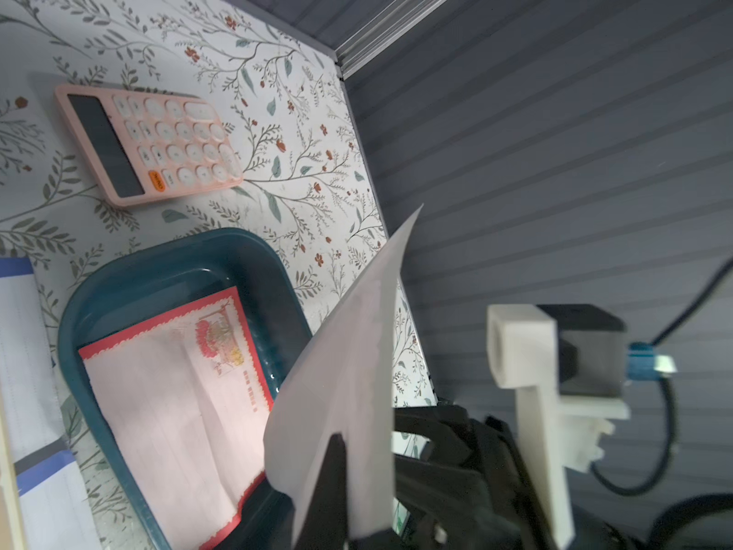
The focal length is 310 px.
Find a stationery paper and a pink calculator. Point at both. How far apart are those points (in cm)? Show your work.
Stationery paper: at (175, 373), depth ≈ 24.6 cm
Pink calculator: at (154, 140), depth ≈ 26.1 cm
Offset in the image plane ≈ 18.2 cm
Depth offset = 26.1 − 24.6 = 1.5 cm
Total distance = √(offset in the image plane² + depth offset²) = √(18.2² + 1.5²) = 18.3 cm
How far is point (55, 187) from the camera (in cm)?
21.5
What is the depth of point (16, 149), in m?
0.203
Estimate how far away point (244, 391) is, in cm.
29.0
